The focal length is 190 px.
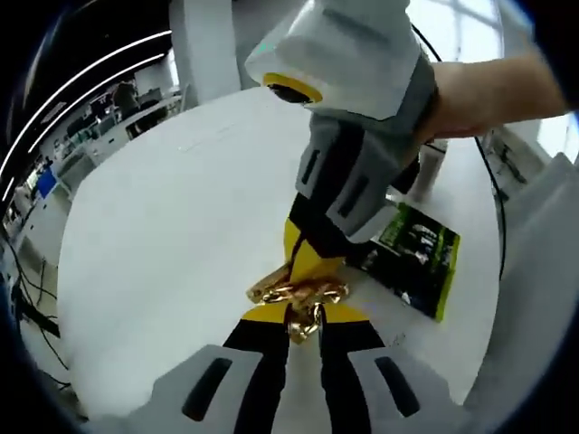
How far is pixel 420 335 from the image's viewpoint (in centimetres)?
11.1

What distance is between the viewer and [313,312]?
0.135 m

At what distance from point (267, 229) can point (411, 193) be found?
0.191 metres

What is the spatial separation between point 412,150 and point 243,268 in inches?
6.46

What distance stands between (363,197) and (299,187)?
0.182 feet

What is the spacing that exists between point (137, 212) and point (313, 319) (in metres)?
0.314

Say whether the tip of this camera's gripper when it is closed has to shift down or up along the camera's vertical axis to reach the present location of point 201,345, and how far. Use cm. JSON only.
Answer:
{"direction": "down", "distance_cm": 5.9}

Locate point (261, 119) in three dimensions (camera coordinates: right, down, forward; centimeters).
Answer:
(-8.6, -25.8, 45.9)

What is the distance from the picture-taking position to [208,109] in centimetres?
66.1

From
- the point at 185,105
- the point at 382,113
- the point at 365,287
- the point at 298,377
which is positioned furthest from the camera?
the point at 185,105

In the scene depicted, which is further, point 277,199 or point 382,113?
point 277,199

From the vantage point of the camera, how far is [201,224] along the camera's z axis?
0.215 metres

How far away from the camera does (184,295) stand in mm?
153

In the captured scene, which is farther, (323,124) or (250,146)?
(250,146)

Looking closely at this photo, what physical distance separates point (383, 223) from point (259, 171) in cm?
22.6

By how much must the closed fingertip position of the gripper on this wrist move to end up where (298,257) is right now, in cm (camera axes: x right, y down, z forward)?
(0.6, -2.2, 0.6)

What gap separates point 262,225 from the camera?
0.209 m

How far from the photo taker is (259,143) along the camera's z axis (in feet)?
1.157

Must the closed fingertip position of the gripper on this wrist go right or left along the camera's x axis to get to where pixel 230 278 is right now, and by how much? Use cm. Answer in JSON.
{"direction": "left", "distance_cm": 5.7}

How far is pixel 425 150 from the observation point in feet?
0.548

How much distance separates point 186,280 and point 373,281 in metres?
0.179

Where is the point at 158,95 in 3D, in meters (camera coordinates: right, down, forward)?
(-2.305, -2.077, 2.162)

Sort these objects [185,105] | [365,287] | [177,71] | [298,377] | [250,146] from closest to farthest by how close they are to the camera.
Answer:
[298,377] → [365,287] → [250,146] → [185,105] → [177,71]

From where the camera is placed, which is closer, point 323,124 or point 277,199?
point 323,124

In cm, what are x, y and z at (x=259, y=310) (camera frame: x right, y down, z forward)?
(-1.8, 4.9, 9.0)

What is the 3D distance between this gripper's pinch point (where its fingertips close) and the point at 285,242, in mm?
38

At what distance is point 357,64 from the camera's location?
4.6cm
